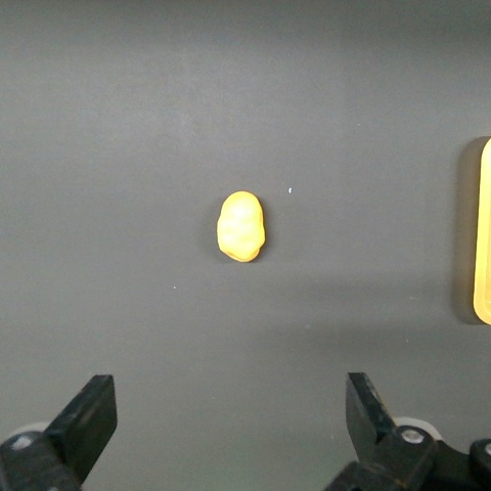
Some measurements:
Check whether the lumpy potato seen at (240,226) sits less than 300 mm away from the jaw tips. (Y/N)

N

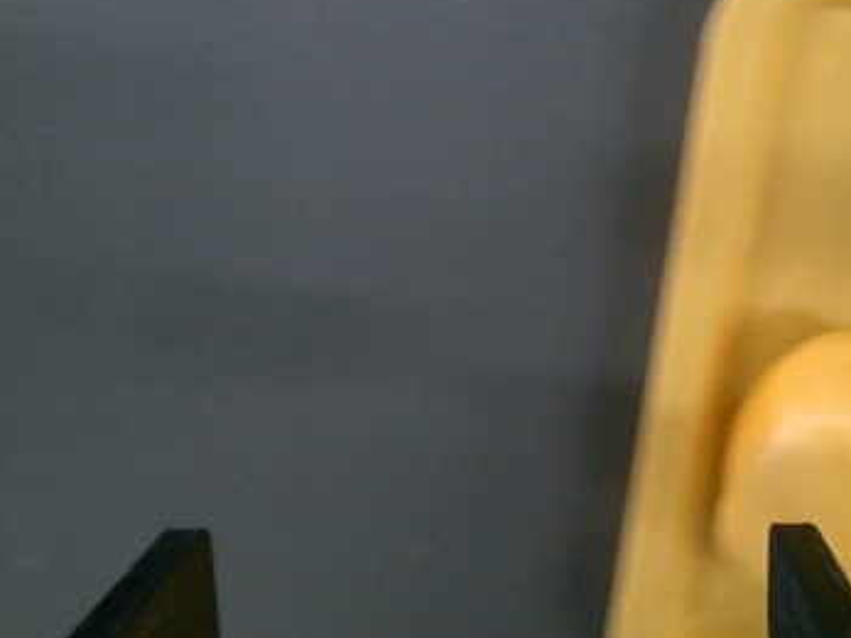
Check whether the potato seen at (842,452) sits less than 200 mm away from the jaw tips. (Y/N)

Y

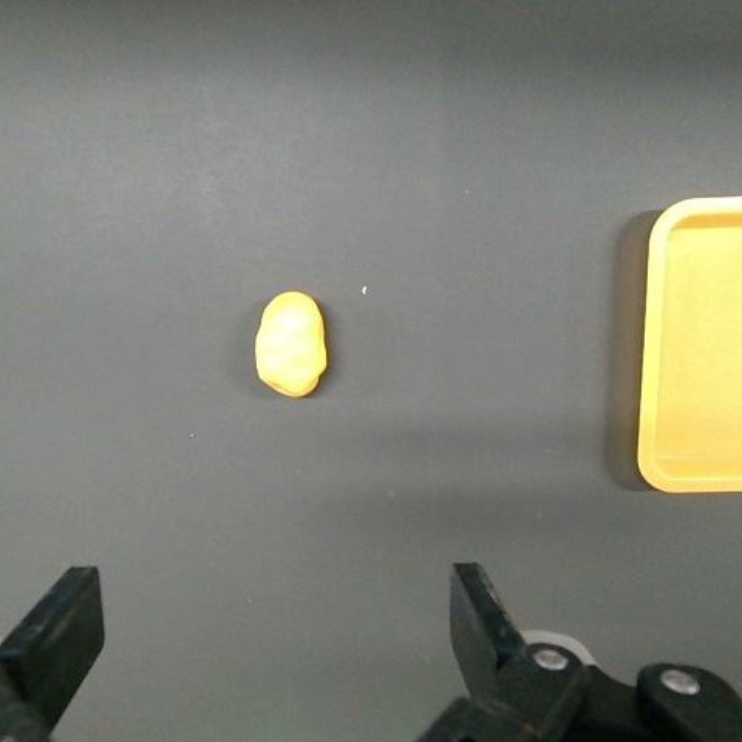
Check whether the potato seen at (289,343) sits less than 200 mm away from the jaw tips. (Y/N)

N

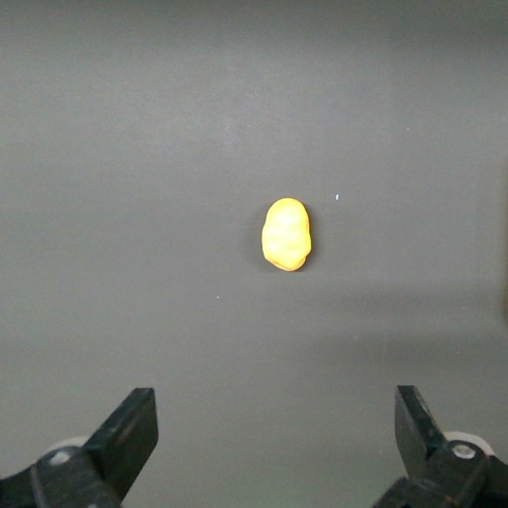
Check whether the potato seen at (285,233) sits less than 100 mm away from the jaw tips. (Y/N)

N

